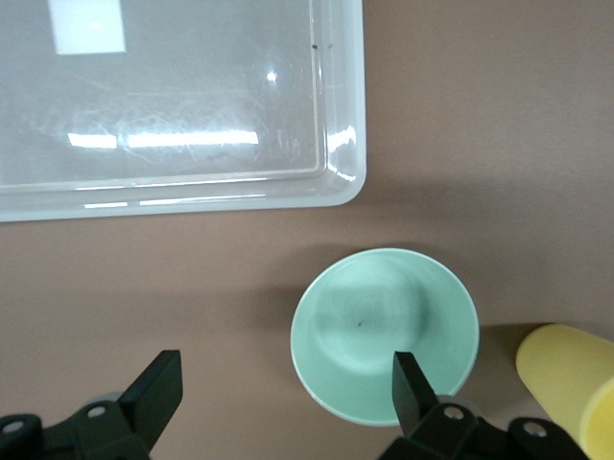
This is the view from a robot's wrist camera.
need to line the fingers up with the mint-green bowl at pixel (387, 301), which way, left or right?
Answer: right
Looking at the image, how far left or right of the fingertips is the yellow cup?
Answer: right 6.8 inches
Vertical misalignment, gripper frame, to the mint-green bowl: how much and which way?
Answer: up 0.1 inches
